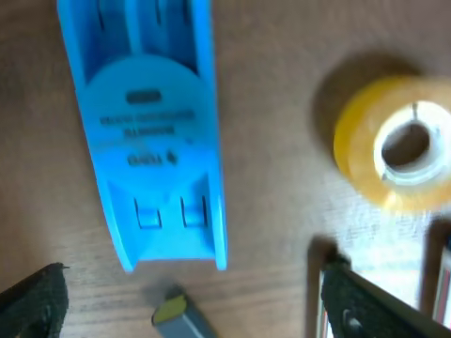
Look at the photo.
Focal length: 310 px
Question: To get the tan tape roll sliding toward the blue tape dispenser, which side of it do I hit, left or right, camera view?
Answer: Right

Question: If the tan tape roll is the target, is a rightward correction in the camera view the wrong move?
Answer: No

